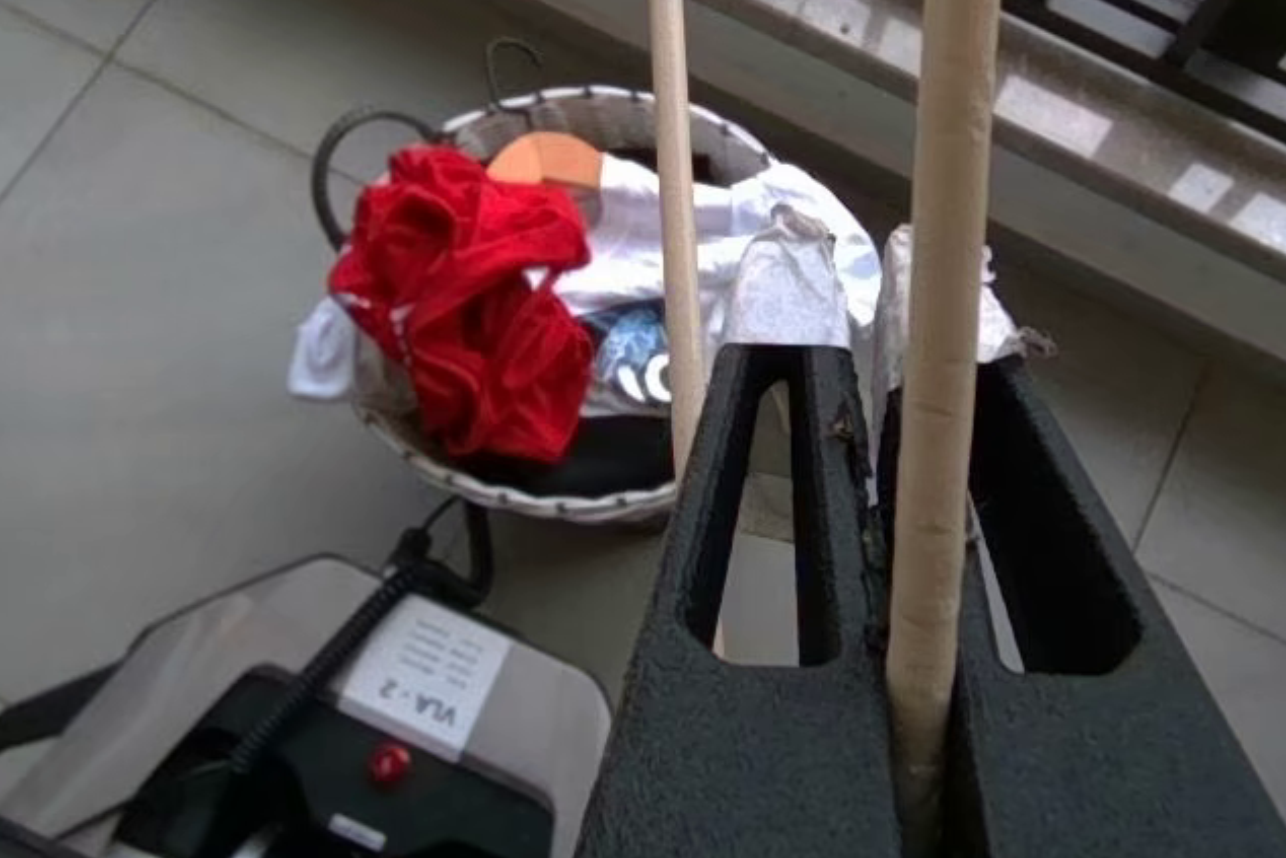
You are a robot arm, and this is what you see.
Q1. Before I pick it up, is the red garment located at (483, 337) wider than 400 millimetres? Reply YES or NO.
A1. NO.

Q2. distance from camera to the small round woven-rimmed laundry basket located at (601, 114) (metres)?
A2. From the viewpoint of this photo, the small round woven-rimmed laundry basket located at (601, 114) is 1.073 metres away.

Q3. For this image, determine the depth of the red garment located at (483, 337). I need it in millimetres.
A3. From where the picture was taken, the red garment located at (483, 337) is about 926 millimetres away.

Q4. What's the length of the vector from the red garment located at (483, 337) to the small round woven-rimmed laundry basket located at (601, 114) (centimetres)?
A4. Measured in 3D, the distance from the red garment located at (483, 337) to the small round woven-rimmed laundry basket located at (601, 114) is 23.9 centimetres.

